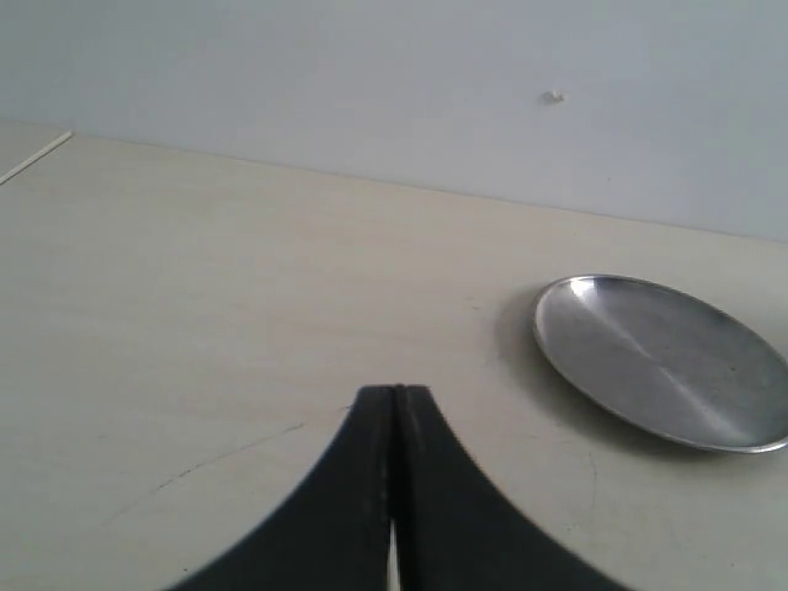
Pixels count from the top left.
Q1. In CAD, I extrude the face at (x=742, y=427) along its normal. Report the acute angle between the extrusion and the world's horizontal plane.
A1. 79 degrees

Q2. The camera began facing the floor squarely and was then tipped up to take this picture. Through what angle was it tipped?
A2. 56 degrees

